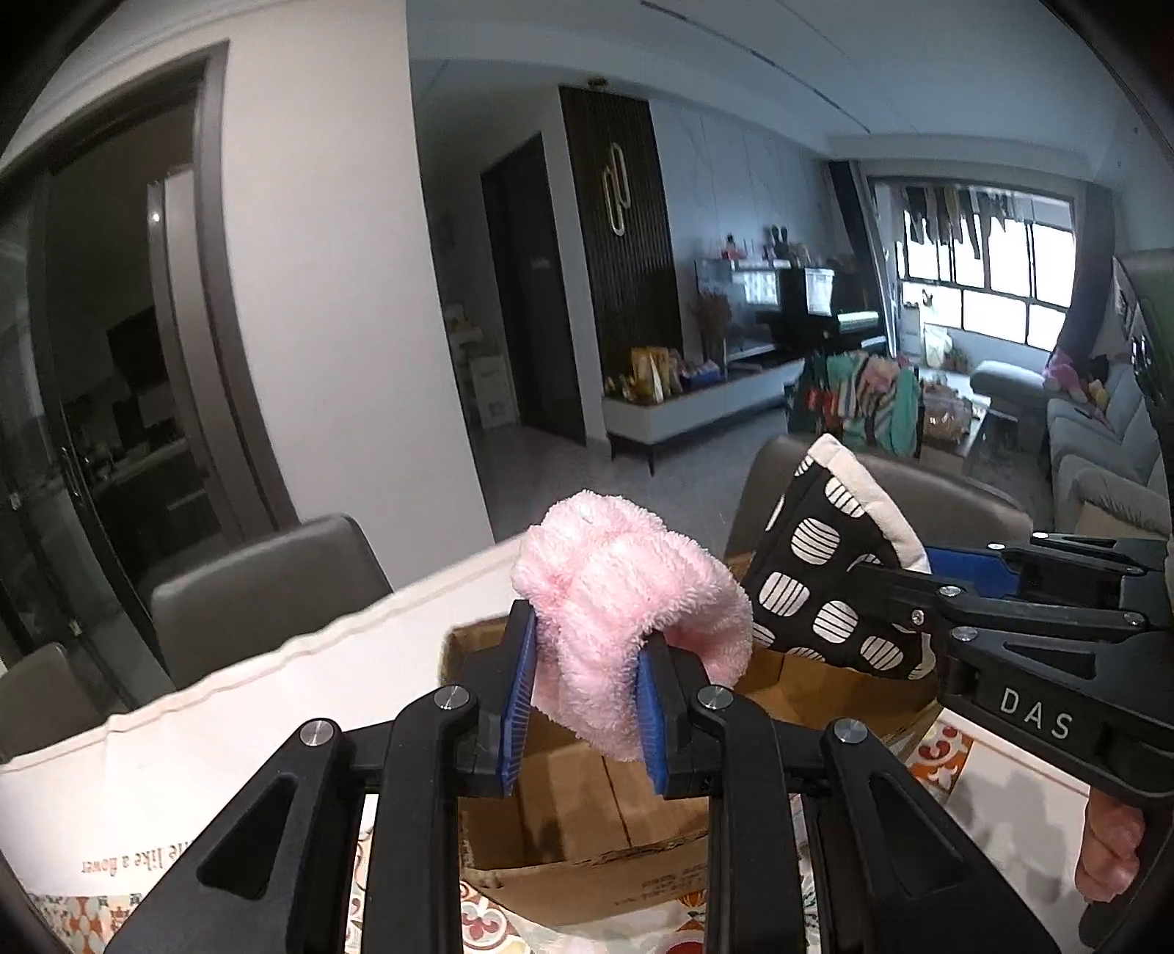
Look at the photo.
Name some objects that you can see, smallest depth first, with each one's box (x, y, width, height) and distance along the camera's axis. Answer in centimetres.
- cardboard box: [441, 619, 499, 307]; 24.3 cm
- dark gray chair: [726, 434, 306, 123]; 34.3 cm
- dark gray chair: [151, 515, 241, 174]; 45.7 cm

